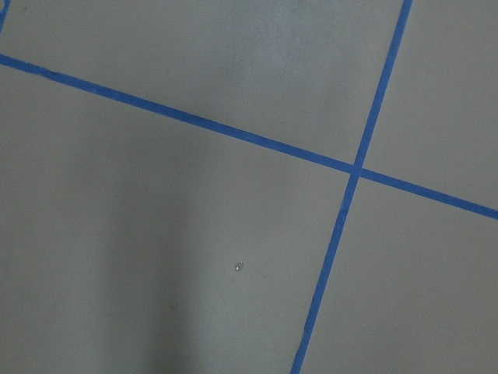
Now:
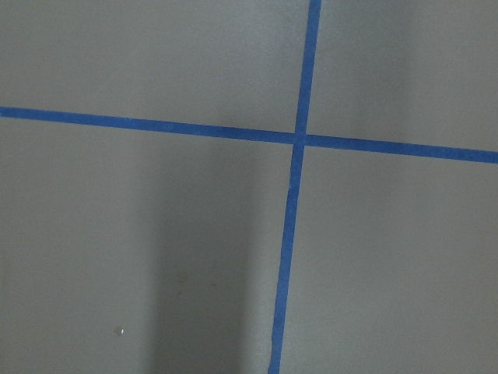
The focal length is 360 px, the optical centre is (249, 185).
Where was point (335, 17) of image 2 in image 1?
[401, 80]
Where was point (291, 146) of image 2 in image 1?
[348, 174]
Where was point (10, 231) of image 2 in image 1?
[84, 200]
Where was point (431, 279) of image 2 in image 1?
[432, 297]
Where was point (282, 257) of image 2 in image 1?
[324, 263]
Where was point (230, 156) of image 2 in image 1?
[298, 173]
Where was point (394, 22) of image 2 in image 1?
[443, 95]
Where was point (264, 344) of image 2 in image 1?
[296, 332]
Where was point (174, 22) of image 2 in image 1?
[272, 50]
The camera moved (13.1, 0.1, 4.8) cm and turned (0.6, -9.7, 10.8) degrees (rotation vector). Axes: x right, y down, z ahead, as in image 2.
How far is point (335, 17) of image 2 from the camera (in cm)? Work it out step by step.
In image 1: (401, 80)
Lens distortion: small
Corrected for the turn = (401, 80) rotated by (-0.6, 9.7, -10.8) degrees = (453, 40)
Shift in x = 453 - 335 = 118 px
Pixels from centre = 453 - 249 = 204 px
Depth = (focal length * move right - pixels from centre * move ahead) / shift = (360 * 13.1 - 204 * 4.8) / 118 = (4716 - 979.2) / 118 = 3736.8 / 118 = 31.7 cm
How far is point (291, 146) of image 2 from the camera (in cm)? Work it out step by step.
In image 1: (348, 174)
Lens distortion: small
Corrected for the turn = (348, 174) rotated by (-0.6, 9.7, -10.8) degrees = (413, 152)
Shift in x = 413 - 291 = 122 px
Pixels from centre = 413 - 249 = 164 px
Depth = (focal length * move right - pixels from centre * move ahead) / shift = (360 * 13.1 - 164 * 4.8) / 122 = (4716 - 787.2) / 122 = 3928.8 / 122 = 32.2 cm
